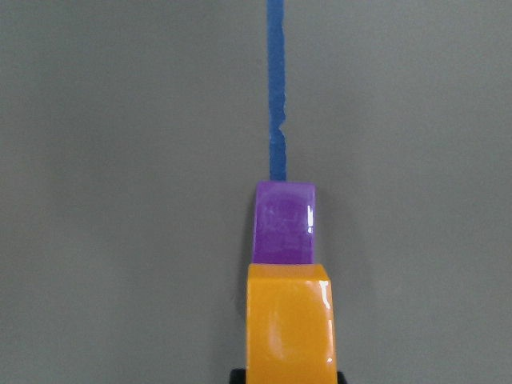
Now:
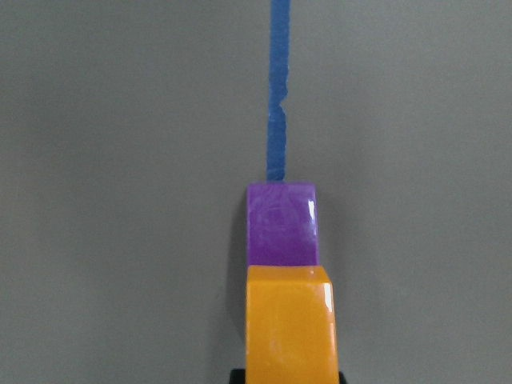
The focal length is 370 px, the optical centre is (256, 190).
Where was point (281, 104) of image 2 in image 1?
[280, 127]
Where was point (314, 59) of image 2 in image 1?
[307, 86]
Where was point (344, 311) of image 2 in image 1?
[345, 305]
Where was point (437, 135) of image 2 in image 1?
[420, 146]
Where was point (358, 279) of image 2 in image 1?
[356, 276]
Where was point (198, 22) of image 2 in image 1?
[205, 60]
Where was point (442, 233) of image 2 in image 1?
[429, 232]
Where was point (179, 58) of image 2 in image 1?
[190, 91]
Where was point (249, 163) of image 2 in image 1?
[255, 179]
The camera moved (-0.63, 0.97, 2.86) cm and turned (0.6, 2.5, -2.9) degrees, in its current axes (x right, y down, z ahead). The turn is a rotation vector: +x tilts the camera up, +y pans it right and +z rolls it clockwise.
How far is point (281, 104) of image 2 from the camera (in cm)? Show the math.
Match in image 1: (280, 127)
Lens distortion: small
Corrected for the turn = (280, 127) rotated by (-0.6, -2.5, 2.9) degrees = (267, 132)
Disparity in y = 132 - 104 = 28 px
Pixels from centre = 132 - 190 = -58 px
Depth = (focal length * move down - pixels from centre * move ahead) / disparity = (370 * 0.97 - (-58) * 2.86) / 28 = (358.9 - (-165.88)) / 28 = 524.78 / 28 = 18.7 cm
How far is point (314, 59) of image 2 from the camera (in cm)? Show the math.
Match in image 1: (307, 86)
Lens distortion: small
Corrected for the turn = (307, 86) rotated by (-0.6, -2.5, 2.9) degrees = (296, 93)
Disparity in y = 93 - 59 = 34 px
Pixels from centre = 93 - 190 = -97 px
Depth = (focal length * move down - pixels from centre * move ahead) / disparity = (370 * 0.97 - (-97) * 2.86) / 34 = (358.9 - (-277.42)) / 34 = 636.32 / 34 = 18.7 cm
